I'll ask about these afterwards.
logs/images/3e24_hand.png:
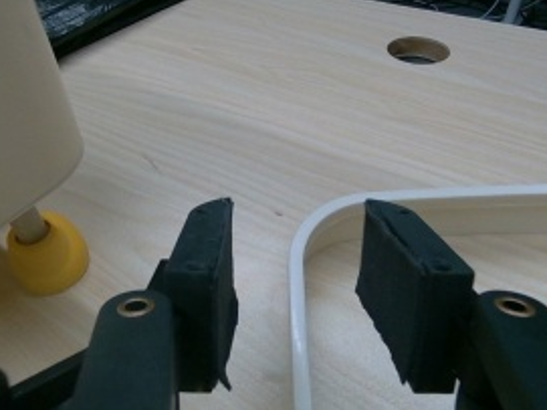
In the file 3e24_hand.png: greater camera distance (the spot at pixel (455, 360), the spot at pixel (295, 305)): spot at pixel (295, 305)
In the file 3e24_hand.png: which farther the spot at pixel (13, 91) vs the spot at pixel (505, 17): spot at pixel (505, 17)
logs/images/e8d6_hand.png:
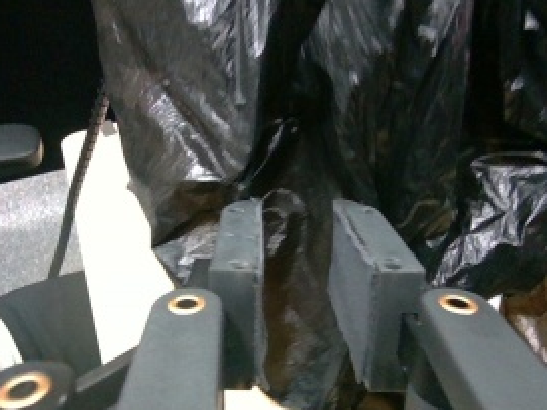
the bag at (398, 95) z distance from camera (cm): 9.9
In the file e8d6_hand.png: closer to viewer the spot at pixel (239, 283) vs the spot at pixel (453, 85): spot at pixel (239, 283)
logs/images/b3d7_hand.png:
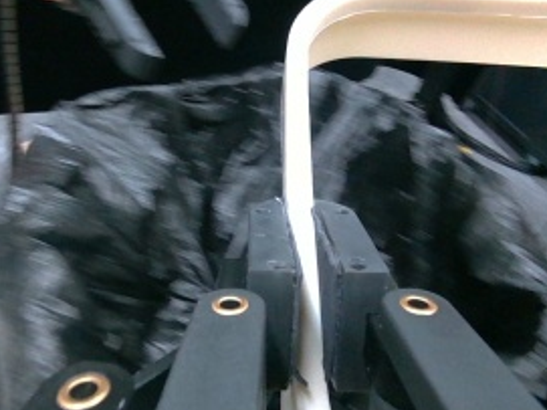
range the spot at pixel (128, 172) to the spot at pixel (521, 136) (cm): 187.4
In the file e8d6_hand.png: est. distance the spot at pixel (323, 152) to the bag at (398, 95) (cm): 2.5
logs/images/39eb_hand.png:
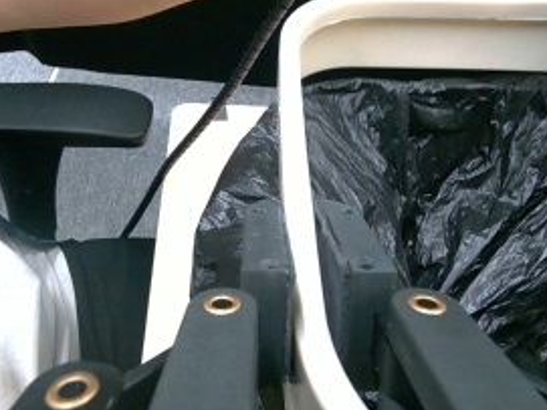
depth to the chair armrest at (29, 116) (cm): 48.0
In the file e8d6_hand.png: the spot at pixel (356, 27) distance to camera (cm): 9.5
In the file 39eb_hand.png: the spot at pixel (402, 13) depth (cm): 17.5
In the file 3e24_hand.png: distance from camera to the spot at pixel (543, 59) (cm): 34.5
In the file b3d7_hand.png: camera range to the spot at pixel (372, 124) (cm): 22.9
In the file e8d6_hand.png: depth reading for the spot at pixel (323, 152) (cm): 11.6
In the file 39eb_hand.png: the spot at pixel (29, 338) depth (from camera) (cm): 35.9
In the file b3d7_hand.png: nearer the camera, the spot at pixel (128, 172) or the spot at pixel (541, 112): spot at pixel (128, 172)
